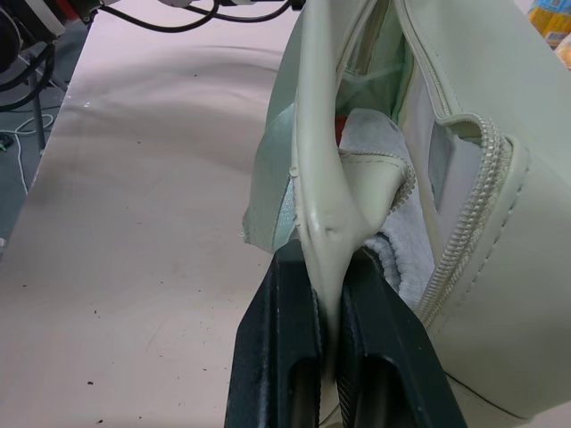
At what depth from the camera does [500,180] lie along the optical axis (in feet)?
0.229

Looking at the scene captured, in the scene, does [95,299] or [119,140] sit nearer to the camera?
[95,299]

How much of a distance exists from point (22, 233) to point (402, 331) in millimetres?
257

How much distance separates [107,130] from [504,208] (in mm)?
314

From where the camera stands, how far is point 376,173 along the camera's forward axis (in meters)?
0.086

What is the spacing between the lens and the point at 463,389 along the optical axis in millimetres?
97

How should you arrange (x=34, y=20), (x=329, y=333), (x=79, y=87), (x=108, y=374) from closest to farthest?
(x=329, y=333), (x=108, y=374), (x=34, y=20), (x=79, y=87)

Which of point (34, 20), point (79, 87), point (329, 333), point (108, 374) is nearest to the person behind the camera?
point (329, 333)

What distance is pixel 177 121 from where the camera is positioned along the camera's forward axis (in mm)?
318

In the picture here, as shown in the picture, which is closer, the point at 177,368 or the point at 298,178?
the point at 298,178

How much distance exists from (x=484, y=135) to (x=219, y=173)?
224 mm

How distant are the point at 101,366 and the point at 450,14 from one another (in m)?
0.224

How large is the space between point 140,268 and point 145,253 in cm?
1.1

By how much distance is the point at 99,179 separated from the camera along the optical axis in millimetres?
267

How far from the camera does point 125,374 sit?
0.179 meters

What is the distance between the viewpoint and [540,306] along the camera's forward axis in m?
0.080

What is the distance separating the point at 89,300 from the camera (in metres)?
0.203

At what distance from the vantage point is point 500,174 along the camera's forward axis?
6.9cm

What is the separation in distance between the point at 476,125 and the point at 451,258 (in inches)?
1.22

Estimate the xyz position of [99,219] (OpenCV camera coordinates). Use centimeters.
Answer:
(-12.5, 0.4, 24.1)

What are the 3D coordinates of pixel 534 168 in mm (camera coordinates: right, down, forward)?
(51, -9, 70)

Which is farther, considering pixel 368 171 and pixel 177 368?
pixel 177 368

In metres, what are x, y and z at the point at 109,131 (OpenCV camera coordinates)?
(-0.149, -0.072, 0.304)
